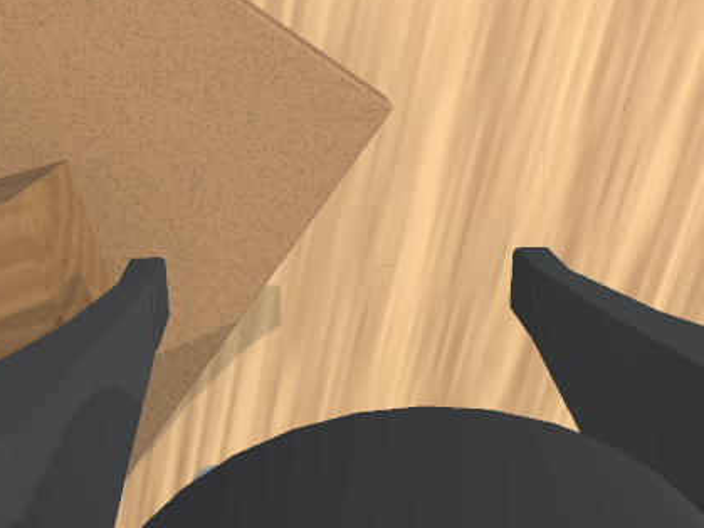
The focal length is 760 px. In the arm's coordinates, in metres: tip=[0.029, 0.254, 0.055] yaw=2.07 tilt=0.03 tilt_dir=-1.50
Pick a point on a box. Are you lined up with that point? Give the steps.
Box: at (126, 108)
Where the gripper would land: (327, 190)
Error right in the picture ≈ -0.053 m
Error up in the picture ≈ 0.031 m
Picture right, in the arm's axes = (cos(yaw), sin(yaw)) = (cos(2.07), sin(2.07)) = (-0.479, 0.878)
Picture up, in the arm's axes = (-sin(yaw), cos(yaw)) = (-0.878, -0.479)
Move = error right · picture right + error up · picture up = -0.053 · (-0.479, 0.878) + 0.031 · (-0.878, -0.479) = (-0.002, -0.061) m
Target = tip + move = (0.029, 0.254) + (-0.002, -0.061) = (0.027, 0.193) m
Length of the move = √((-0.002)² + (-0.061)²) = 0.061 m
Lined up (within 0.02 m)? 0.061 ≥ 0.02, so no
